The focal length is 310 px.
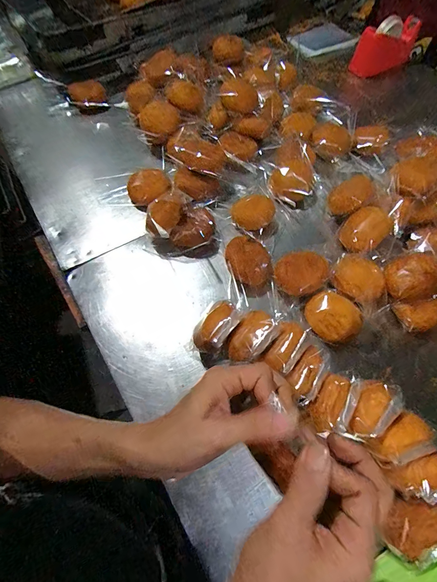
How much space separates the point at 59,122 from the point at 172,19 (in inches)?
16.31

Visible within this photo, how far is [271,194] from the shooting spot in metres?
0.65

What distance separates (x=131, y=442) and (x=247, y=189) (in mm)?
575

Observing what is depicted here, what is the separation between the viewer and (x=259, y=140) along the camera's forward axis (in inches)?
29.10

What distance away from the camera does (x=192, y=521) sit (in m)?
0.41

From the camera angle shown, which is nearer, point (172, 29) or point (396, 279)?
point (396, 279)

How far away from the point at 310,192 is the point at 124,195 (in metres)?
0.40

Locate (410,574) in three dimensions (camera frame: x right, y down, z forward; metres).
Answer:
(0.207, 0.305, 0.329)

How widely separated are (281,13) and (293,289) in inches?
47.04

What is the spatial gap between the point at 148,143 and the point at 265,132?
0.939 ft

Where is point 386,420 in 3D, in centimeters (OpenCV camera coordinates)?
(21.3, 16.4, 38.7)

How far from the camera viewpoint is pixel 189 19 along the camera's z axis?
0.85m

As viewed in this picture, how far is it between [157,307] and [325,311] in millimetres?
295

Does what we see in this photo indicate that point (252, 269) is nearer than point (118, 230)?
Yes

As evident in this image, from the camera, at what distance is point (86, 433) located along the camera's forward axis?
0.26m

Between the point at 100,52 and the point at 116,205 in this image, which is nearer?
the point at 116,205

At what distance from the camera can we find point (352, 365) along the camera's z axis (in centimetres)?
49.8

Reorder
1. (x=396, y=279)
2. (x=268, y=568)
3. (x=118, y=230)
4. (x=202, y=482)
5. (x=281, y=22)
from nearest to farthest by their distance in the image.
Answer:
(x=268, y=568)
(x=202, y=482)
(x=396, y=279)
(x=118, y=230)
(x=281, y=22)

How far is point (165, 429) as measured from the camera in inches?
9.25

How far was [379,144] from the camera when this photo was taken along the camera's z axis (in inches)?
27.99

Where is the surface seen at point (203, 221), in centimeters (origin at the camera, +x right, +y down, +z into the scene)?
(-2.9, -13.3, 58.3)

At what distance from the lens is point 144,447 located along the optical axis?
231mm

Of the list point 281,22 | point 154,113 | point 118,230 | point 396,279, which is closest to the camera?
point 396,279
